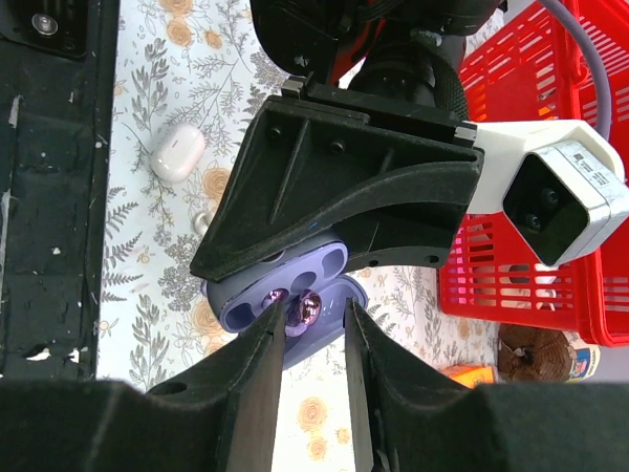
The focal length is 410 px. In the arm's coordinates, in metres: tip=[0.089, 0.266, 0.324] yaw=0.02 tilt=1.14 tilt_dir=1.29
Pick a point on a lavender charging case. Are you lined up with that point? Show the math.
Lavender charging case: pixel (311, 264)
Going straight down, the gripper lands at: (148, 321)
Error right in the image ≈ 0.010 m
Error up in the image ≈ 0.020 m
Image right, in the arm's axes = (cos(yaw), sin(yaw)) = (cos(0.02), sin(0.02)) = (1.000, 0.020)
Image up, in the arm's axes = (-sin(yaw), cos(yaw)) = (-0.020, 1.000)
Move = error right × image right + error up × image up = 0.010 × (1.000, 0.020) + 0.020 × (-0.020, 1.000) = (0.010, 0.020) m
Target = tip + move = (0.089, 0.266) + (0.010, 0.020) = (0.099, 0.286) m
Distance to move = √(0.010² + 0.020²) = 0.022 m
Lined up (within 0.02 m)? 0.022 ≥ 0.02, so no
